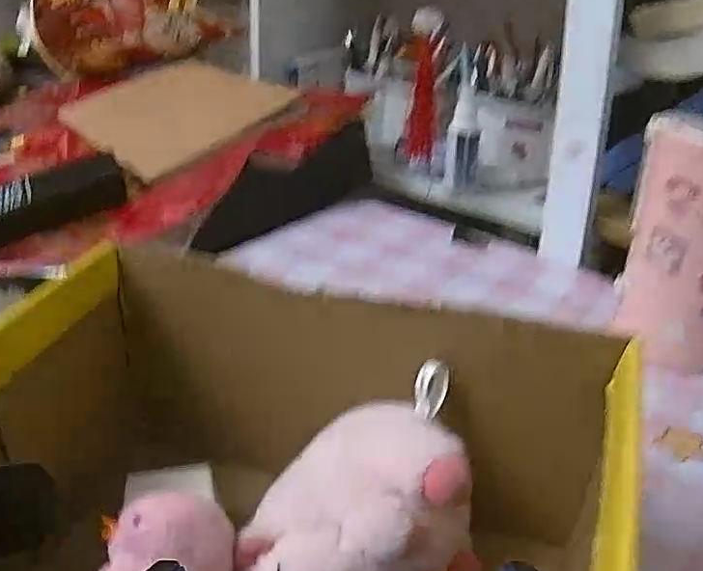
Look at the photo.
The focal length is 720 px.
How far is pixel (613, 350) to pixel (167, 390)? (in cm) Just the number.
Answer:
21.3
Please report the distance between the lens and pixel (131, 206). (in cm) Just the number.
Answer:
60.8
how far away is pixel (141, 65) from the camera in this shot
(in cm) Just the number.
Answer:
88.4
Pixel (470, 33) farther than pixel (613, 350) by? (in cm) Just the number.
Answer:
62.3
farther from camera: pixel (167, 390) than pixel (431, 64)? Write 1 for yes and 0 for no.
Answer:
0
